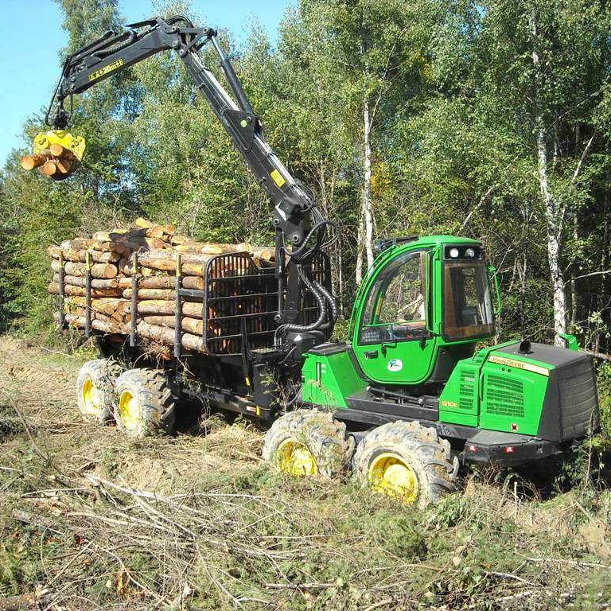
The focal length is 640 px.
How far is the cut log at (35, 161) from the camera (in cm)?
852.3
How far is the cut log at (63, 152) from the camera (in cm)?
858.6
